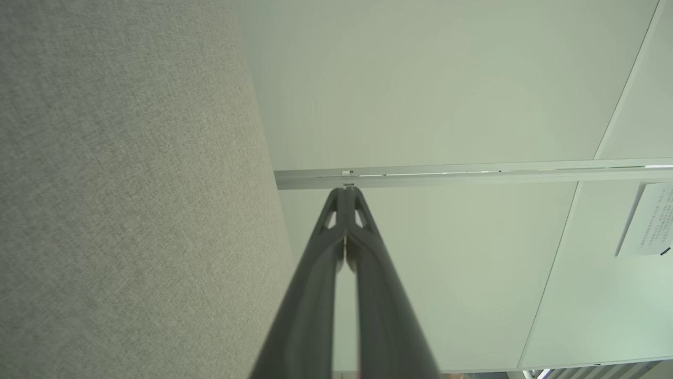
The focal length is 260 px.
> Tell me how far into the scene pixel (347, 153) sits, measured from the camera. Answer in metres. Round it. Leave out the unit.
0.76
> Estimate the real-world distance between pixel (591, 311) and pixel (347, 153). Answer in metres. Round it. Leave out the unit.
1.13
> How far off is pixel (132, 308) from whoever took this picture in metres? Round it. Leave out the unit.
0.16
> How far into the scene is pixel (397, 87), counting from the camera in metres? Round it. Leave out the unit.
0.66
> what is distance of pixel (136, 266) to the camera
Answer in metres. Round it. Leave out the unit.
0.16
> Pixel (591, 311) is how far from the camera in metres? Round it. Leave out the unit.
0.93
